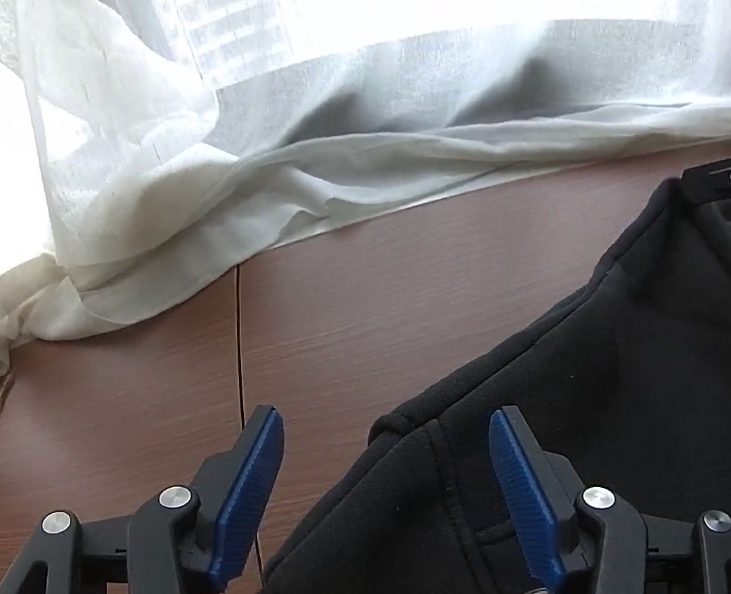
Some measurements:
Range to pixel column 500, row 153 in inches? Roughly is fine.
14 inches

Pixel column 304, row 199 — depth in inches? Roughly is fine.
14 inches

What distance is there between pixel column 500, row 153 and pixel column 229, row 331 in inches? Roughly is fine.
10 inches

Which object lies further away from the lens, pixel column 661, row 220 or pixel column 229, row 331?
pixel column 229, row 331

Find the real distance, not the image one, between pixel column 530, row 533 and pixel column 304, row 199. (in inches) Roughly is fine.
13 inches

